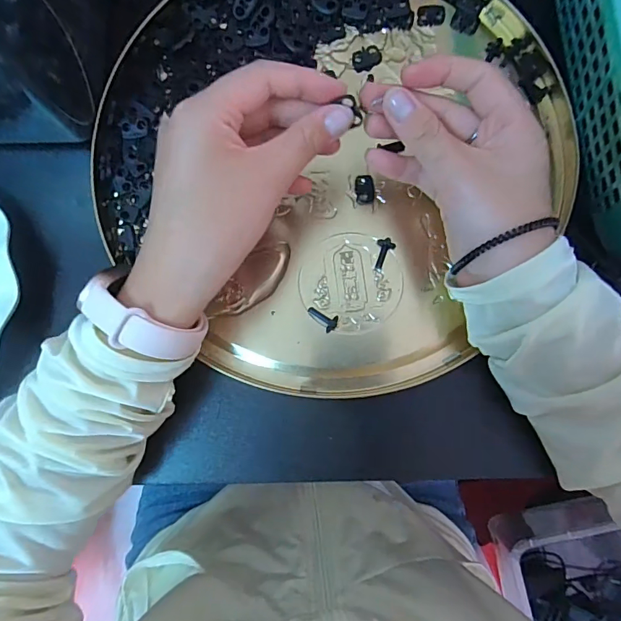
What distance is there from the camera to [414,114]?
225mm

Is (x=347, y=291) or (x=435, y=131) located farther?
(x=347, y=291)

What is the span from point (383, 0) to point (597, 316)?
0.245 m

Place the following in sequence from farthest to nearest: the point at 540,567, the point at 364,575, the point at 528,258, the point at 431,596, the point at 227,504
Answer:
the point at 540,567, the point at 227,504, the point at 364,575, the point at 431,596, the point at 528,258

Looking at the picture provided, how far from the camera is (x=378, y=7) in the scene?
30.0 cm

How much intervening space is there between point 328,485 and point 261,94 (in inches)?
12.22

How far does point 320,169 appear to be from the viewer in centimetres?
29.1

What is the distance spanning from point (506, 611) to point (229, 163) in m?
0.284

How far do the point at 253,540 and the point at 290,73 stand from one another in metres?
0.343

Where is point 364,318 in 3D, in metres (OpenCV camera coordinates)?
(0.034, 0.005, 0.280)

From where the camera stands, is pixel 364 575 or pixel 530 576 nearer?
pixel 364 575

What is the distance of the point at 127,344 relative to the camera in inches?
7.98

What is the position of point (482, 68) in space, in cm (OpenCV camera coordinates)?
(8.6, -12.0, 22.3)

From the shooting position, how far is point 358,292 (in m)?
0.281

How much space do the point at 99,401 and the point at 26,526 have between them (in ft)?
0.229

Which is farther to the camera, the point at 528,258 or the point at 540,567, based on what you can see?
the point at 540,567

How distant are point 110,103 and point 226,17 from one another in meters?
0.097

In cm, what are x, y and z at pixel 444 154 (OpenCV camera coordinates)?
(6.5, -7.5, 21.8)

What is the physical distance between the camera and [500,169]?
0.696 feet

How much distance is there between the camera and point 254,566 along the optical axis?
0.341 meters

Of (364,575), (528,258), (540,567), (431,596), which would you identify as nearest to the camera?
(528,258)

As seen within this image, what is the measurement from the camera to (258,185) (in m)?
0.210

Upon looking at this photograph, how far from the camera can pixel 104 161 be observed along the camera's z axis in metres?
0.285
